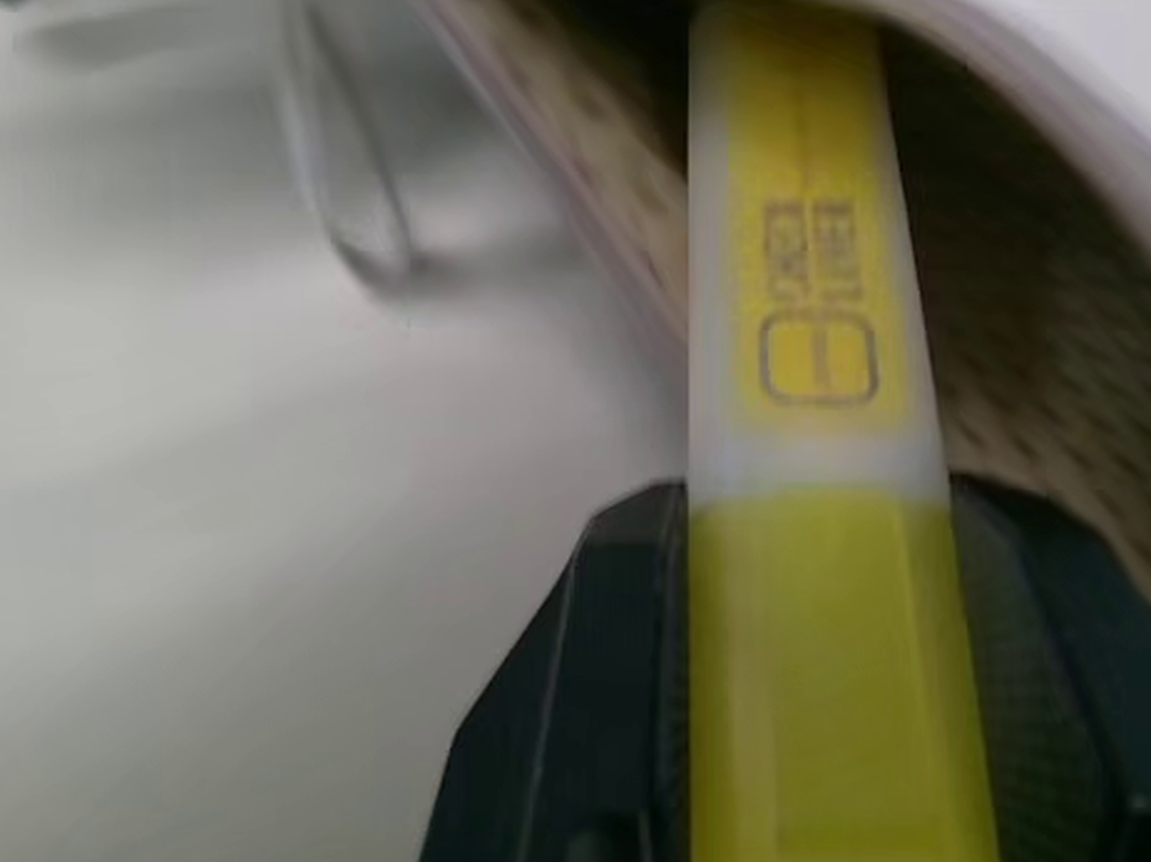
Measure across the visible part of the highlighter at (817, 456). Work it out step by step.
Real size ≈ 2.4 cm
Endpoints: (689, 459), (942, 455)
Apparent size = sqrt((942 - 689)^2 + (459 - 455)^2) = 253 px
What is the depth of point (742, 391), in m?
0.096
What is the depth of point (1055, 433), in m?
0.132
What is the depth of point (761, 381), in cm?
9.7
